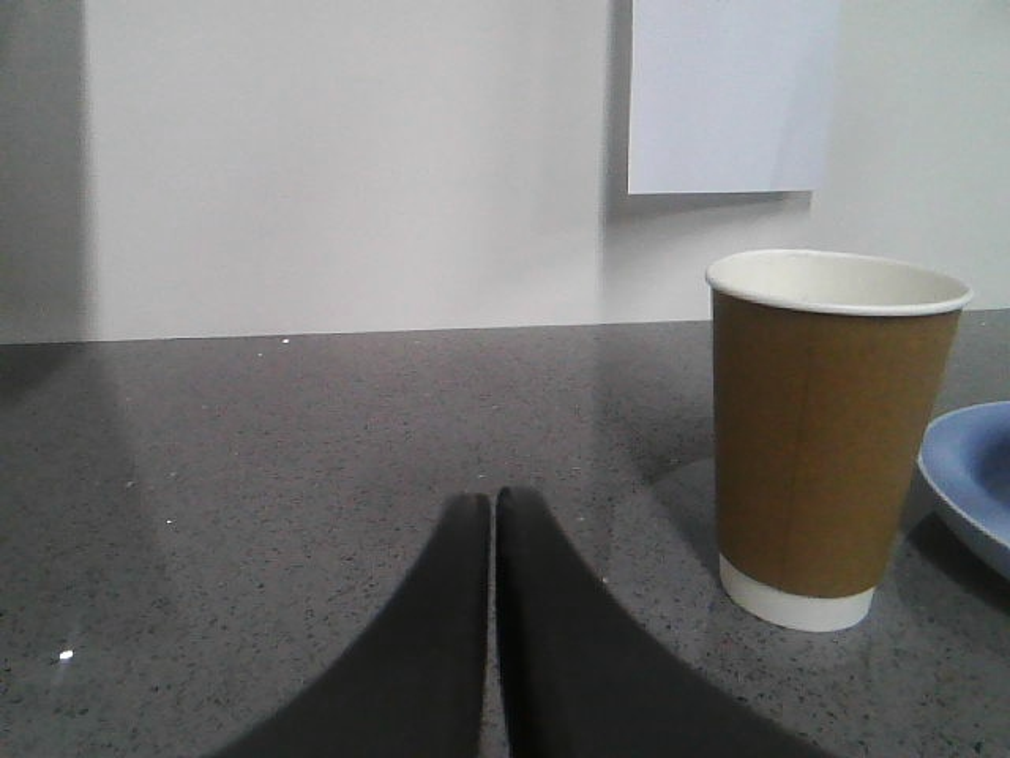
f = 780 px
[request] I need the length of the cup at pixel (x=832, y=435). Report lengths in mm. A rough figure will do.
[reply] 149
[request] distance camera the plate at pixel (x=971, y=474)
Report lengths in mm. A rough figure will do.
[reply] 391
